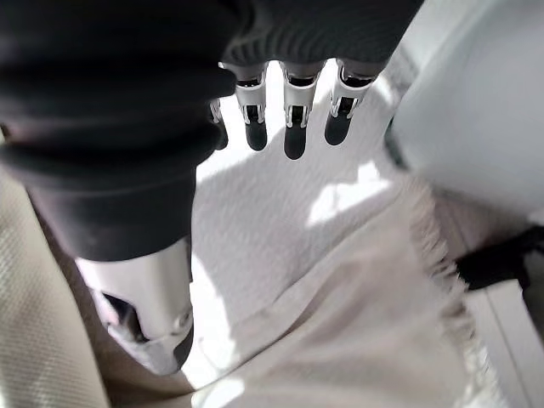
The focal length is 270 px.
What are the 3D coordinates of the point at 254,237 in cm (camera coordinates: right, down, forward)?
(-0.5, 2.2, 28.8)

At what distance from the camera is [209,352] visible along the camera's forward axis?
0.875 feet

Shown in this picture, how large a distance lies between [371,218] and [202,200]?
21.4 cm

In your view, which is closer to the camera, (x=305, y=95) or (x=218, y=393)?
(x=305, y=95)

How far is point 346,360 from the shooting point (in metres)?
0.314

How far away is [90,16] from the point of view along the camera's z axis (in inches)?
1.56

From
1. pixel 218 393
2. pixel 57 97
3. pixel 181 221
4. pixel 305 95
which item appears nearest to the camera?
pixel 57 97

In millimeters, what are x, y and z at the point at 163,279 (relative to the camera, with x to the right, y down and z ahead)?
(-24, 16, 67)

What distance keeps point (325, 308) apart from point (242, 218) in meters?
0.145

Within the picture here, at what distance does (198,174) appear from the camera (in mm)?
265

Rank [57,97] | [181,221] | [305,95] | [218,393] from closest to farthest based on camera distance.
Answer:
[57,97]
[181,221]
[305,95]
[218,393]

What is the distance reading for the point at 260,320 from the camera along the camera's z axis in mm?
285

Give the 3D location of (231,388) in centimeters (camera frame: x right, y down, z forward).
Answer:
(-2.7, 16.9, 26.6)

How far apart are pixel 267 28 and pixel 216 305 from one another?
0.248 metres

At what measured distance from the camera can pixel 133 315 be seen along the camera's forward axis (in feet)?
0.222

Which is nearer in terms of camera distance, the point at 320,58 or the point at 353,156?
the point at 320,58

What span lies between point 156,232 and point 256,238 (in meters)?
0.228

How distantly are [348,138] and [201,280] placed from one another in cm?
23.7

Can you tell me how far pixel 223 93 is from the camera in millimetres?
63

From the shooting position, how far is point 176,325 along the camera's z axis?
7.4 cm

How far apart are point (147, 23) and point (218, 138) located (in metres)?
0.029

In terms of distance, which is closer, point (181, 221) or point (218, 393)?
point (181, 221)

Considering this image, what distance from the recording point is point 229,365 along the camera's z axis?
272 millimetres
